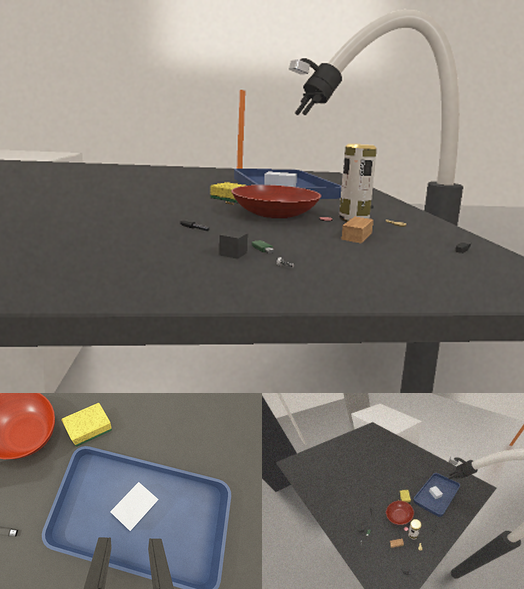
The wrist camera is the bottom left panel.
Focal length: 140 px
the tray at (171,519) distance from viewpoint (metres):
0.276
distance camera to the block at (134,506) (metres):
0.250
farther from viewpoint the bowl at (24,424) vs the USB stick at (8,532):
bowl
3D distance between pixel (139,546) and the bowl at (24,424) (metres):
0.369
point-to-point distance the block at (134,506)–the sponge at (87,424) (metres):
0.198
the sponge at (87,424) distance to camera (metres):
0.293
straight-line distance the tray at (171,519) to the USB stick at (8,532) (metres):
0.314
